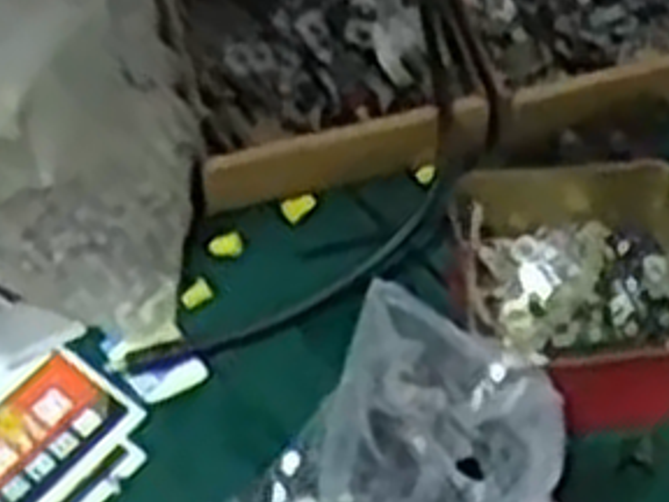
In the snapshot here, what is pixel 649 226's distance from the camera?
781 mm

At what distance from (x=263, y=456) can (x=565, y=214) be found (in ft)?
0.539

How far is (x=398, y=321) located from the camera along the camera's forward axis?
694mm

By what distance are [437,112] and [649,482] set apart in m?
0.183

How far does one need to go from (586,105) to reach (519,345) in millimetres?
119

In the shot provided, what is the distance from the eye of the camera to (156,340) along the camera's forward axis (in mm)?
789

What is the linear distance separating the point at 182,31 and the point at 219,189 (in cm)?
7.9

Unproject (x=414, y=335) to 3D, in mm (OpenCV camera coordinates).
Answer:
(31, 32, 693)

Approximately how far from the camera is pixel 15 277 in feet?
2.590

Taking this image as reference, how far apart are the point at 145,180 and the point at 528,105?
173 millimetres

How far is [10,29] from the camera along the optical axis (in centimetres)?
60.5

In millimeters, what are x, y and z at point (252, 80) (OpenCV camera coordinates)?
(-38, -80, 849)

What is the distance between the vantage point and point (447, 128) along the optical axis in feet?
2.617

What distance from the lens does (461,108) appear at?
0.802m

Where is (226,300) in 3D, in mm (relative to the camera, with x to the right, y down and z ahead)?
(-47, 22, 797)

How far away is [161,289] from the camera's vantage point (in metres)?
0.792

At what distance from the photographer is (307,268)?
2.646 ft

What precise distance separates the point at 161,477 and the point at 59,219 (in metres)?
0.117
